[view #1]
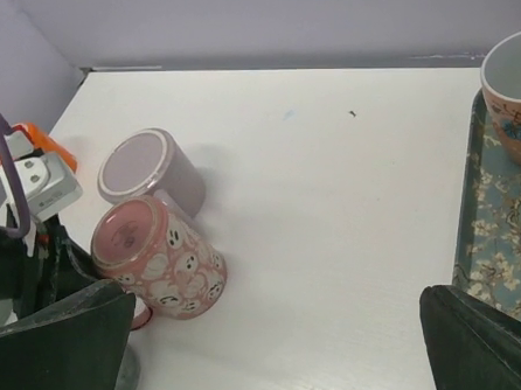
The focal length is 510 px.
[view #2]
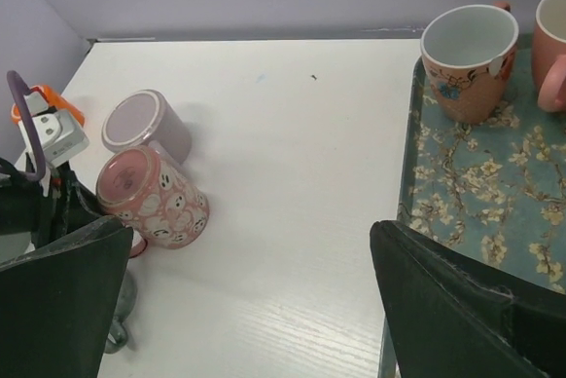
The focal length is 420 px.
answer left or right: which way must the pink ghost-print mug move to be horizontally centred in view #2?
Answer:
right
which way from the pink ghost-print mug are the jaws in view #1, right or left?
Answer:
right
